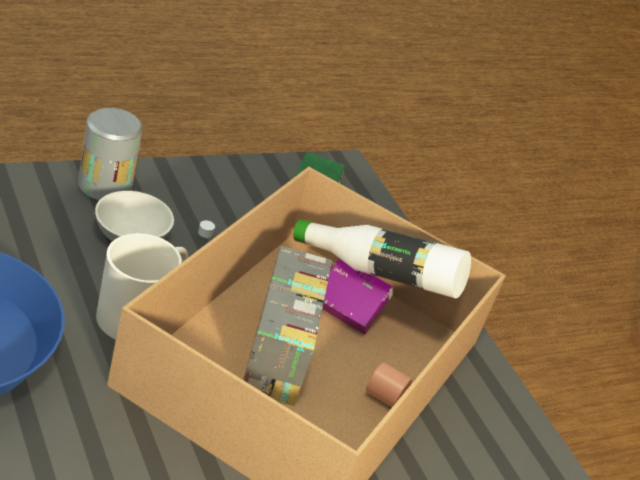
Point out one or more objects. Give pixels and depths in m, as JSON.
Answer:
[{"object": "box", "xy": [288, 325], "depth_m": 1.304}]

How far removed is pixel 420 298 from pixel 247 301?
23.5 cm

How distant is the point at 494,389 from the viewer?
4.780 ft

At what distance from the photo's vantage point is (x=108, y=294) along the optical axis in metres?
1.33

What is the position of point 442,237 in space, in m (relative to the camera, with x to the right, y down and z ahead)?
(0.359, -0.007, 3.352)

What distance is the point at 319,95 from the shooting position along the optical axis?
381.9cm

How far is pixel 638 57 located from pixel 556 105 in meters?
0.73

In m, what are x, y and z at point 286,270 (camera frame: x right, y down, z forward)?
(-0.040, 0.037, 1.381)

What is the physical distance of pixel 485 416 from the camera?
1.41m

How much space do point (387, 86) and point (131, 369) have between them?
2.84 m

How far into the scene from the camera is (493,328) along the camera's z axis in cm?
307.9

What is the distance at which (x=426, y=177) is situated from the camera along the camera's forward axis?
11.766 ft

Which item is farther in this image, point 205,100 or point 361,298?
point 205,100

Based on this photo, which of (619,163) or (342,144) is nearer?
(342,144)

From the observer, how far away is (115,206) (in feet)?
5.00

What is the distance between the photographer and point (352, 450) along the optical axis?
1.15 m

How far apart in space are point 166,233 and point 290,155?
342 millimetres

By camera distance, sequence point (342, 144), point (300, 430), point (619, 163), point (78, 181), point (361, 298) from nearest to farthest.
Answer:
point (300, 430), point (361, 298), point (78, 181), point (342, 144), point (619, 163)
